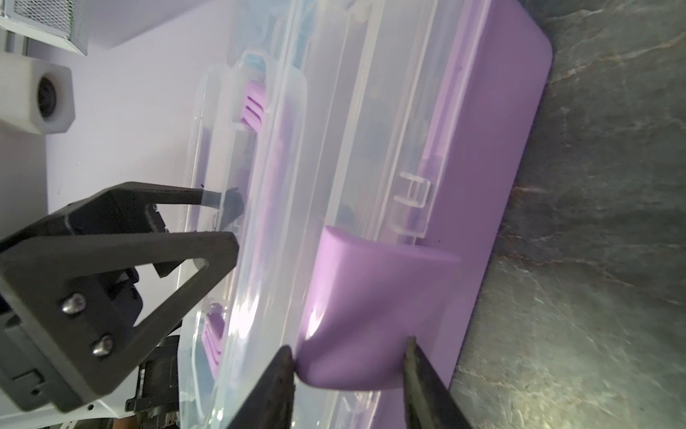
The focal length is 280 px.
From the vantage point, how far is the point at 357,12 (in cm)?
9.1

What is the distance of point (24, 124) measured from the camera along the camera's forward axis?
123 millimetres

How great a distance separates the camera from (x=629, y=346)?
0.107 metres

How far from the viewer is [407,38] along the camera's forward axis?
0.084m

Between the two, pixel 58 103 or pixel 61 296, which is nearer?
pixel 61 296

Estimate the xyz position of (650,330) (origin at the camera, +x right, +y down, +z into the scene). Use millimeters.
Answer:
(111, 39, 102)

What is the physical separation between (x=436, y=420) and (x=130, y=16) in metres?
0.731

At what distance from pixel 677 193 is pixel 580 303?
50 mm

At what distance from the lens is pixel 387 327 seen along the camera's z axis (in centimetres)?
8.7

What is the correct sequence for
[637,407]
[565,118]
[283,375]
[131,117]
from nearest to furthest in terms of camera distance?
[283,375] → [637,407] → [565,118] → [131,117]

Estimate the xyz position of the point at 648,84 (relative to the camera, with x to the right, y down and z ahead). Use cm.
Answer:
(11.8, -4.7, 10.6)

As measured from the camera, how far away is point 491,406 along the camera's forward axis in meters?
0.147

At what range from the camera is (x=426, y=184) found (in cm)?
9.3

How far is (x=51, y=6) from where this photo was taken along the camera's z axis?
396 mm

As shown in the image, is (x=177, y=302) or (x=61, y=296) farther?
(x=177, y=302)

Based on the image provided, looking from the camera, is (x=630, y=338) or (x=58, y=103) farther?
(x=58, y=103)

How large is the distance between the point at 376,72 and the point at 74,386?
0.150 m

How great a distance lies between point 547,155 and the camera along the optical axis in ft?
0.436

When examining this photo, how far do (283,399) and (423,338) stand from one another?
1.81 inches

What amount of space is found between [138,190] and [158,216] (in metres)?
0.020

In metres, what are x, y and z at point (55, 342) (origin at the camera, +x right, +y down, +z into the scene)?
(-0.098, 0.040, 0.098)

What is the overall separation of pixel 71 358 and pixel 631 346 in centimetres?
20.4

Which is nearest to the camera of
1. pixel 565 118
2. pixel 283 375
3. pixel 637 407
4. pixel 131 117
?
pixel 283 375
